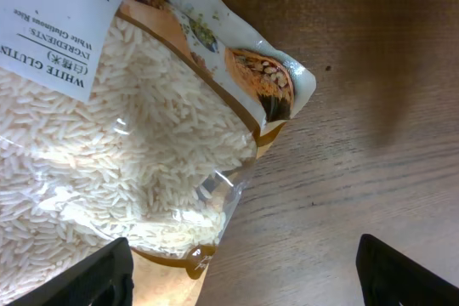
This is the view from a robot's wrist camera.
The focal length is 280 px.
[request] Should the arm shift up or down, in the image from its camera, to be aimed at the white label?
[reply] Up.
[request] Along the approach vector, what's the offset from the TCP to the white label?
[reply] 0.9 cm.
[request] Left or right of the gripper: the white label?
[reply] Left.
